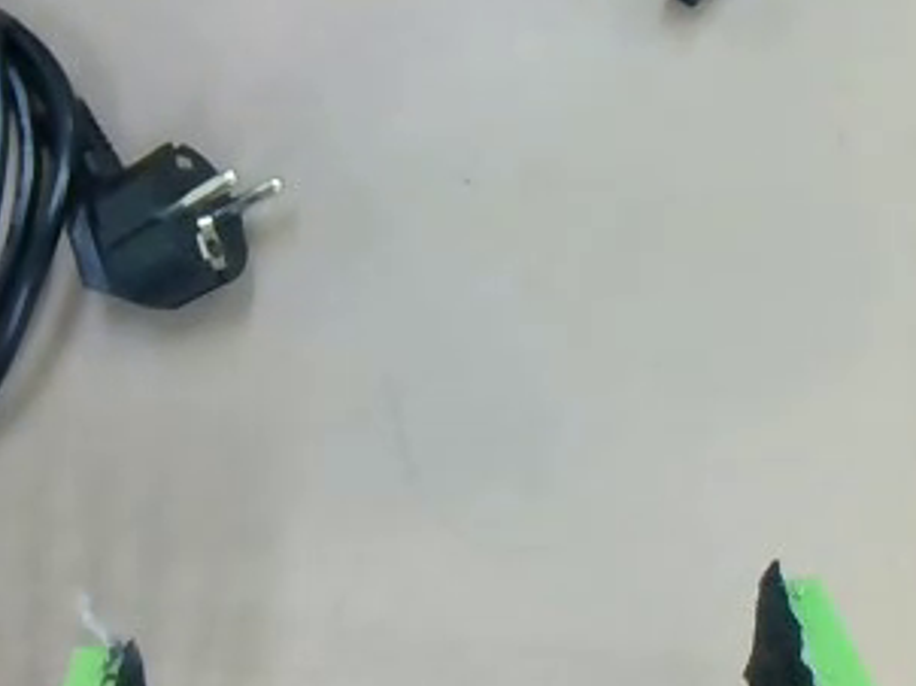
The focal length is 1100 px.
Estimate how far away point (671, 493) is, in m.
0.279
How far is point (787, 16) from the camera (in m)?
0.274
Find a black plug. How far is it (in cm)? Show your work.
Pixel: (156, 229)
Edges: (139, 303), (196, 152)
Size in the image = sqrt((196 - 139)^2 + (303 - 152)^2) = 161 px
Actual size ≈ 4.0 cm
Depth = focal length * actual size / size in the image = 1100 * 4.0 / 161 = 27.3 cm
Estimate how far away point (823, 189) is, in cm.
27.5
